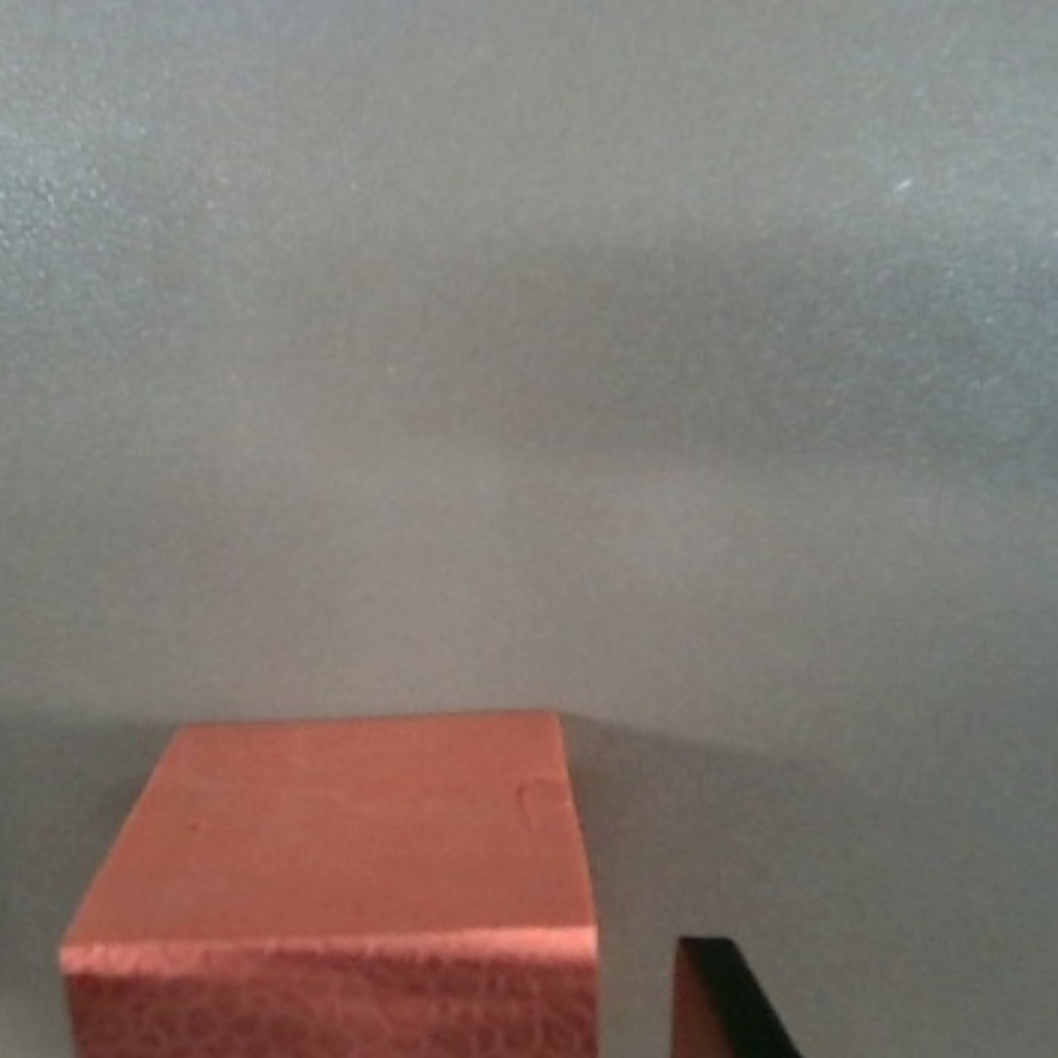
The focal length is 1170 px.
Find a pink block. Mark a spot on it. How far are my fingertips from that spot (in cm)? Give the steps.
Where the fingertips would meet: pixel (333, 994), depth: about 16.4 cm
Pink block: pixel (332, 939), depth: about 12.5 cm
Ahead = object depth - fingertip depth = 12.5 - 16.4 = -3.9 cm
Right of the fingertips: about 0.2 cm
Down from the fingertips: about -2.1 cm
Distance = sqrt(ahead^2 + right^2 + down^2) = sqrt((-3.9)^2 + 0.2^2 + (-2.1)^2) = 4.4 cm
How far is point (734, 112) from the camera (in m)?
0.160
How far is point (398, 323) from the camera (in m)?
0.169
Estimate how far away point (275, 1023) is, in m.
0.127
